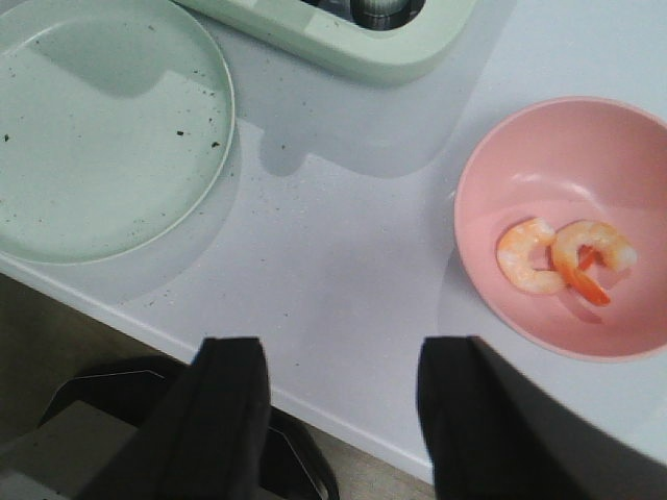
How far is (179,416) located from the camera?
0.086m

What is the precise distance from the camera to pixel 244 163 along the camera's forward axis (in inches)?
12.92

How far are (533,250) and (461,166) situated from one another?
6.9cm

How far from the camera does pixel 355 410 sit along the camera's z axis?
29.6 centimetres

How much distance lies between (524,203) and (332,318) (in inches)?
5.27

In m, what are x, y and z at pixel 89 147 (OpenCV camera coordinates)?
(-0.153, -0.057, 0.328)

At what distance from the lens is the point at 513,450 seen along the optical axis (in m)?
0.080

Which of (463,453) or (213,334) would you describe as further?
(213,334)

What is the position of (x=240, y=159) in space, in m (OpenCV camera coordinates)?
(-0.058, -0.050, 0.329)

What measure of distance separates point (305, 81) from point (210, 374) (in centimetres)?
27.6

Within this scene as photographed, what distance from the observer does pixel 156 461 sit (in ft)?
0.250

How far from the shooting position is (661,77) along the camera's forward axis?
33.7 centimetres

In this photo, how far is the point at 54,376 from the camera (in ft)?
3.498

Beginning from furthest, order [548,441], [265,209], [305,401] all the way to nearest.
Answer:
[265,209] → [305,401] → [548,441]

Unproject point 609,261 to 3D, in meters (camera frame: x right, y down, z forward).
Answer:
(0.157, 0.014, 0.292)

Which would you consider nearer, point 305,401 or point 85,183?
point 305,401

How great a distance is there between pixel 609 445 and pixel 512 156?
24.0 centimetres

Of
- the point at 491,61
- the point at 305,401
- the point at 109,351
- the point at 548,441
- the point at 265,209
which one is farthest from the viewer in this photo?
the point at 109,351

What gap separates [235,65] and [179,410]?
296mm

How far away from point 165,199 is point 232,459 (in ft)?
0.864

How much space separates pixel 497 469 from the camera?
0.077 meters

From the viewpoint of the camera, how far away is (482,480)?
0.075 m

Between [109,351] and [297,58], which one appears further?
[109,351]
